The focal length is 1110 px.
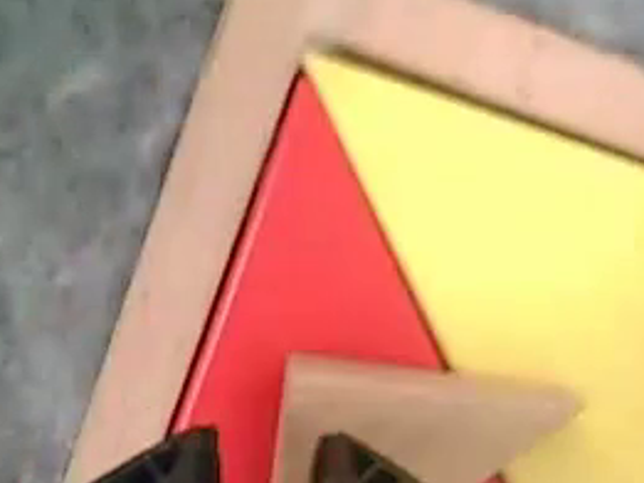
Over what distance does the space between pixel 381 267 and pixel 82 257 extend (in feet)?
0.124

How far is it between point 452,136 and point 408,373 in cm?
2.9

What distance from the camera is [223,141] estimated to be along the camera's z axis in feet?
0.423

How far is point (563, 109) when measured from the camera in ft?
0.433

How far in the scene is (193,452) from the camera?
112 millimetres

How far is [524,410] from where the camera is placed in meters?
0.132

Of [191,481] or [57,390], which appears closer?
[191,481]

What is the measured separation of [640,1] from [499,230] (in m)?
0.034

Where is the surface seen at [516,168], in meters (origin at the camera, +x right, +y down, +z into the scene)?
(0.023, -0.009, 0.132)

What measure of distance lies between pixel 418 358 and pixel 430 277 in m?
0.010

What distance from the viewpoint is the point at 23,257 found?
0.457 ft

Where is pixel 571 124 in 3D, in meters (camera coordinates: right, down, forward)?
(0.029, -0.014, 0.132)

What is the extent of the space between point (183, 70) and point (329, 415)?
0.149ft

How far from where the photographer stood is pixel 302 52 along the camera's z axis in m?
0.128

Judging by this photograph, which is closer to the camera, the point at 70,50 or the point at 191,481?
the point at 191,481

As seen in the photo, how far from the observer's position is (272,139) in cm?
13.0

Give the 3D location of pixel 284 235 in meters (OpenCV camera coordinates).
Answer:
(-0.004, -0.001, 0.132)

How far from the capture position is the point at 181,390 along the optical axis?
13.5 centimetres

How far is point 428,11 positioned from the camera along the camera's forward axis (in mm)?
128

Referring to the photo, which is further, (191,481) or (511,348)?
(511,348)
